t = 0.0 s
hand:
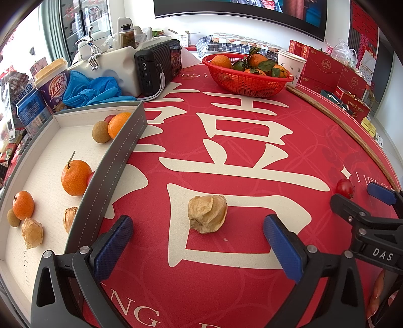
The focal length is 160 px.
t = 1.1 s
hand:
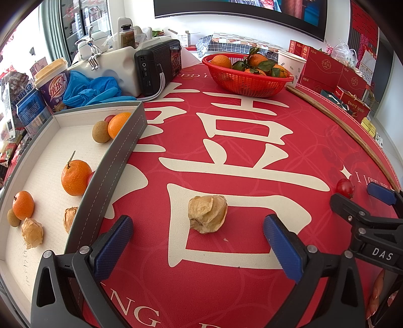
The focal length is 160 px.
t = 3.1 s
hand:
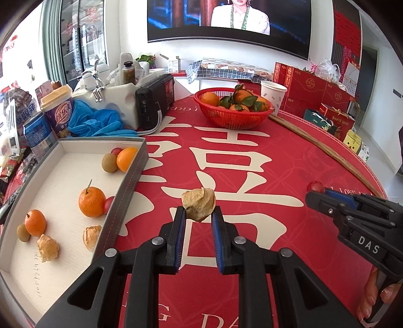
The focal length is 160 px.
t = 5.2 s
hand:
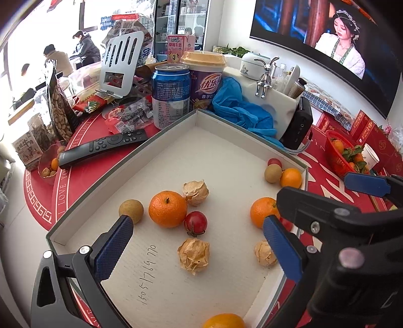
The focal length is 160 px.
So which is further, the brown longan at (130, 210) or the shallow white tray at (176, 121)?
The shallow white tray.
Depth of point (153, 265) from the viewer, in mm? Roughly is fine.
126 mm.
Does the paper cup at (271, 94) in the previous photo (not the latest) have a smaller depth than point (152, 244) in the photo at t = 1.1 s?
No.
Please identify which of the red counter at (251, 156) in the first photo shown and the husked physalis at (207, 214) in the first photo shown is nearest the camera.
The husked physalis.
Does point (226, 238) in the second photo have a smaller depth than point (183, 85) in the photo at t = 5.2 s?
Yes.
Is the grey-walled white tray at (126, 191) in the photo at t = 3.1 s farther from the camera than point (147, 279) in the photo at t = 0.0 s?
Yes.
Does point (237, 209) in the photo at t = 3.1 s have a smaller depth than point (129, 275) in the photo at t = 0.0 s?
No.
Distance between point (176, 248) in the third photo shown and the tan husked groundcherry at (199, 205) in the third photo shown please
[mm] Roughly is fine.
43 mm.
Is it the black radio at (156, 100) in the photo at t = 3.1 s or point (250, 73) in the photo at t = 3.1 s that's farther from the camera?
Point (250, 73) in the photo at t = 3.1 s.
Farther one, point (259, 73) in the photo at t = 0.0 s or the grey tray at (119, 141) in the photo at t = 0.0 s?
Point (259, 73) in the photo at t = 0.0 s.
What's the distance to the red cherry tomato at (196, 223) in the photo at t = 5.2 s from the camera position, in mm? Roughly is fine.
140 mm.
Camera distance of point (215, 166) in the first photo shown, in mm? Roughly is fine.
147 mm.
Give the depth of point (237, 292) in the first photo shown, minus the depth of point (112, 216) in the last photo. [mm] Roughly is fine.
-70 mm.
